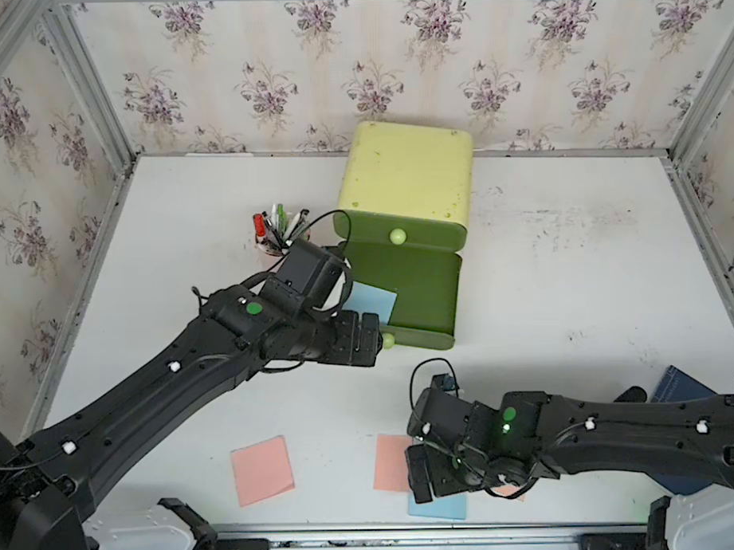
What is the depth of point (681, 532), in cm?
61.6
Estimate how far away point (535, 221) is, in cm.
112.6
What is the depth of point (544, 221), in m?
1.130
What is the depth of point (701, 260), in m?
1.076
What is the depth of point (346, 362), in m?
0.699
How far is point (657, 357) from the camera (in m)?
0.942
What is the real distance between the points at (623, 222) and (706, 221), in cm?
20.2
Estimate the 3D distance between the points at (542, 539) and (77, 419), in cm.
63.2
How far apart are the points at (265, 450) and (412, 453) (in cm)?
23.4
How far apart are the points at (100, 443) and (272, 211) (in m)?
0.558
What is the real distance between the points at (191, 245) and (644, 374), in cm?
81.3
